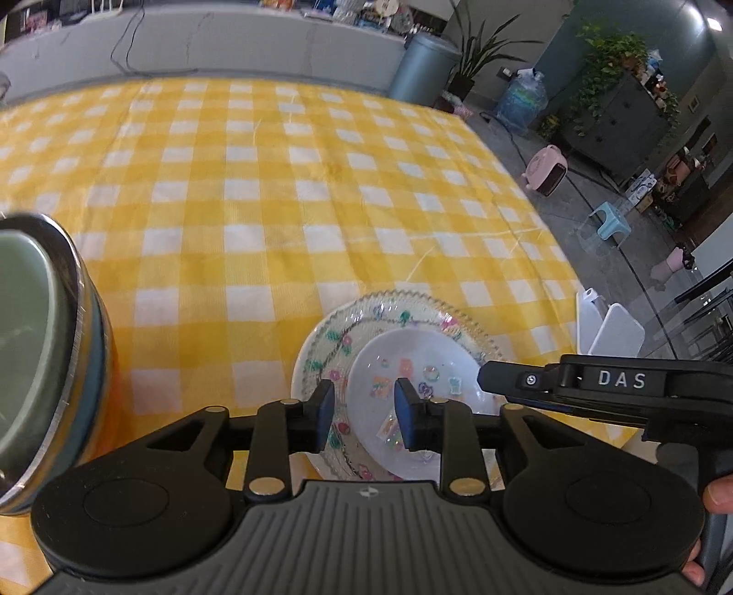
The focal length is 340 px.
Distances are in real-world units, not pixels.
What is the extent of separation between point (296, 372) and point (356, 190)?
202 mm

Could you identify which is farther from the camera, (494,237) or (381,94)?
(381,94)

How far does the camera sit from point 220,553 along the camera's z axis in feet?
0.130

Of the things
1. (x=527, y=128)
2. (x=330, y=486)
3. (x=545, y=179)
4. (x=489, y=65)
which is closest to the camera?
(x=330, y=486)

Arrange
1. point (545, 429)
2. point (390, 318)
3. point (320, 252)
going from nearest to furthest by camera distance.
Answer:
point (545, 429)
point (390, 318)
point (320, 252)

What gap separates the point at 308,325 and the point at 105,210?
0.198 meters

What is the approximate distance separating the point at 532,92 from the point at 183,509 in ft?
8.039

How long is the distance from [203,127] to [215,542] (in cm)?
37.9

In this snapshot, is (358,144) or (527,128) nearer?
(358,144)

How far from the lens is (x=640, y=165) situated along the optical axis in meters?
2.378

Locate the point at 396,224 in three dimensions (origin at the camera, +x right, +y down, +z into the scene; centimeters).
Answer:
(2.7, -7.5, 31.3)

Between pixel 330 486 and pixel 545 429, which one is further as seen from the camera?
pixel 545 429

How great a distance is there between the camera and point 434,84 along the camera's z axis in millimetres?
1353

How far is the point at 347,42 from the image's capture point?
1249mm

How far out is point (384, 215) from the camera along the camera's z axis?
1.029 feet

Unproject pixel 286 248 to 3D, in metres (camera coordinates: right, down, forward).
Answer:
(-0.061, -0.043, 0.253)

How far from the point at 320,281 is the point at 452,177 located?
25.6 centimetres

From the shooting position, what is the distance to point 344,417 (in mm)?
184

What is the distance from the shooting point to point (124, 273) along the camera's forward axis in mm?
194

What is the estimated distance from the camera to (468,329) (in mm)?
241

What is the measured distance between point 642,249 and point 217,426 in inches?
111.97

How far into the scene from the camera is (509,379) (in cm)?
16.7

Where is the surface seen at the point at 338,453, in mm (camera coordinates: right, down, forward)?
(-15, 79, 171)
